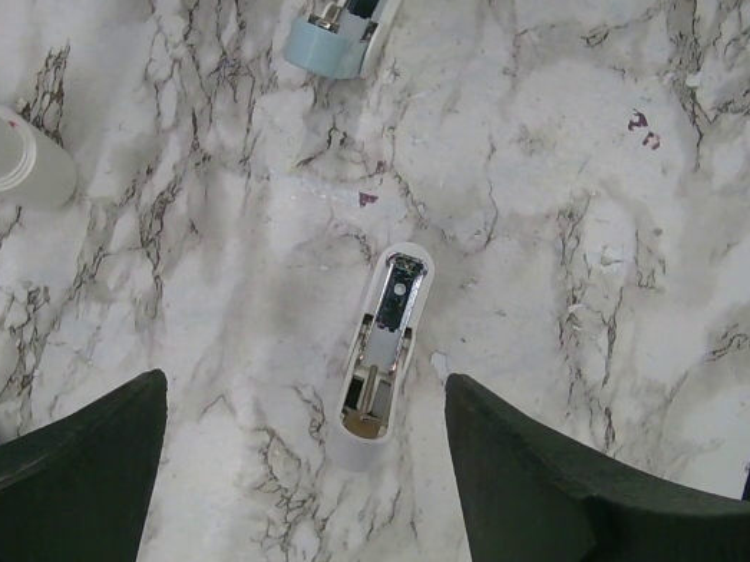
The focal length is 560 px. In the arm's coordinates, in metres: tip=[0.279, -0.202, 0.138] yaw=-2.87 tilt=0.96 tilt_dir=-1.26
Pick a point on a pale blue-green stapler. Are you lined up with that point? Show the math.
Pale blue-green stapler: pixel (340, 43)
Where the gripper would land, going straight down: (332, 377)
Error right in the picture ≈ 0.008 m
Error up in the picture ≈ 0.125 m
Picture right, in the arm's axes = (cos(yaw), sin(yaw)) = (cos(-2.87), sin(-2.87)) = (-0.963, -0.268)
Picture up, in the arm's axes = (-sin(yaw), cos(yaw)) = (0.268, -0.963)
Move = error right * picture right + error up * picture up = 0.008 * (-0.963, -0.268) + 0.125 * (0.268, -0.963) = (0.026, -0.123) m
New position = tip + move = (0.279, -0.202) + (0.026, -0.123) = (0.305, -0.325) m
Length of the move = sqrt(0.026^2 + (-0.123)^2) = 0.126 m
Lined up (within 0.02 m)? 0.126 >= 0.02, so no
